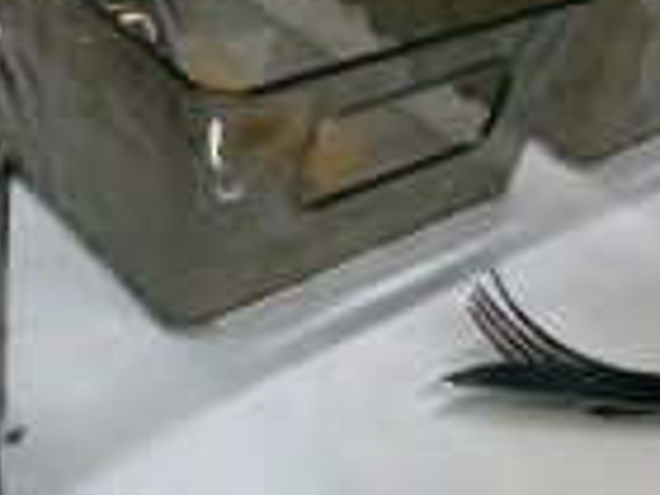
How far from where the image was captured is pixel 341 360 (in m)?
0.29

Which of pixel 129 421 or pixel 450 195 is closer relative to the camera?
pixel 129 421

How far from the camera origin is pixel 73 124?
0.28m

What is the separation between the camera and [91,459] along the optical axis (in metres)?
0.24

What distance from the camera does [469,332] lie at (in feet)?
1.01

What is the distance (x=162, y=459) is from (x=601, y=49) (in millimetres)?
219

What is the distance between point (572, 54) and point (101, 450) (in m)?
0.23

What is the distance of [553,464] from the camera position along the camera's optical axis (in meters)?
0.27

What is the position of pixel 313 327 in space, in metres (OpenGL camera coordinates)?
(-0.005, -0.024, -0.296)

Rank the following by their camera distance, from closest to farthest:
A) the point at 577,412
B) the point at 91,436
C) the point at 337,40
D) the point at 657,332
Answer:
the point at 91,436 < the point at 577,412 < the point at 657,332 < the point at 337,40

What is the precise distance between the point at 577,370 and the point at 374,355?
2.33 inches

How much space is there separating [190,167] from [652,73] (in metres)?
0.20

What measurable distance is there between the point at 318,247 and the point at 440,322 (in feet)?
0.14

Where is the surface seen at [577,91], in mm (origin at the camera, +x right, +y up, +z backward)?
(89, 55, -381)

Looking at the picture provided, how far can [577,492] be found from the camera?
267 millimetres

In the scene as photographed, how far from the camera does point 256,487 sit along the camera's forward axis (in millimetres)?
247

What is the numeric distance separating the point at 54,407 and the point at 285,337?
7.0 cm

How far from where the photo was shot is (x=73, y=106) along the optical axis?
0.28m

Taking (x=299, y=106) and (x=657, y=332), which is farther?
(x=657, y=332)

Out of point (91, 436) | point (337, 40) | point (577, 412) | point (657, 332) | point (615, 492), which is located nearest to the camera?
point (91, 436)

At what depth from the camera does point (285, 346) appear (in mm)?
288

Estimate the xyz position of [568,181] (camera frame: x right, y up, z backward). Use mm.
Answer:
(87, 23, -385)

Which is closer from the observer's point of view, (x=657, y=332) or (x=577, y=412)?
(x=577, y=412)
